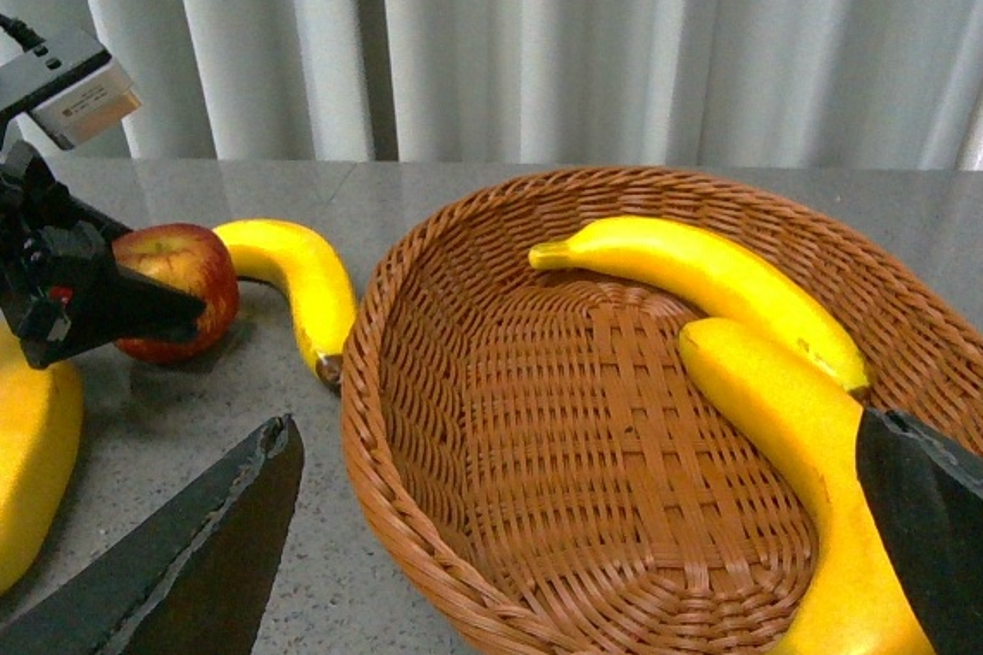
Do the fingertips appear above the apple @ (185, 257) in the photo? No.
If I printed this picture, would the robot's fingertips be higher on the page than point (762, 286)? No.
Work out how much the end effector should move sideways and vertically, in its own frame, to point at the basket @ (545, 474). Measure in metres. To line the gripper up with the basket @ (545, 474) in its own frame, it should move 0.009 metres to the right and 0.143 metres down.
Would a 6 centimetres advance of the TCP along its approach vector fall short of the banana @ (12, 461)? yes
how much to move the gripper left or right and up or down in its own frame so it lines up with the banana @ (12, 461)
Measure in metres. The alignment correction needed for the banana @ (12, 461) in the end effector's frame is 0.197 metres to the left and 0.123 metres down.
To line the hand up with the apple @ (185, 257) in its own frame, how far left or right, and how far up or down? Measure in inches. To center the apple @ (185, 257) on the tool axis, the gripper moves 6.7 inches to the left and 3.8 inches down.
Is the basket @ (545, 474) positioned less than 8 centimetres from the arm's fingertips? no
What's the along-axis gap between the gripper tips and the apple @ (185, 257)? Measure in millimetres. About 229 millimetres.
